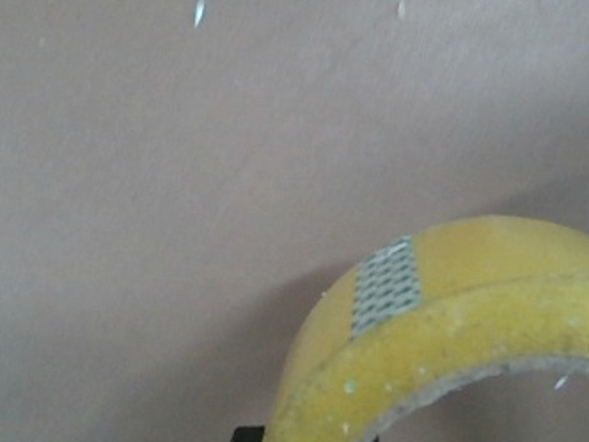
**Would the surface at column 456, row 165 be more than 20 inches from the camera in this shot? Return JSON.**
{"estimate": false}

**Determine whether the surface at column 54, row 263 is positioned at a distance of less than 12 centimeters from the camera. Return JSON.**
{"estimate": false}

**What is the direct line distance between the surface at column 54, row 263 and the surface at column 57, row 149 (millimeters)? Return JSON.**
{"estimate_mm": 36}

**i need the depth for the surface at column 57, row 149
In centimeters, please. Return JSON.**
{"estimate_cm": 22.2}

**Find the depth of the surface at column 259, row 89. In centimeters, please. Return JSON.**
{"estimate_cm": 22.6}

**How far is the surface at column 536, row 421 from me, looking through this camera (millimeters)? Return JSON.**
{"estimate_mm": 237}

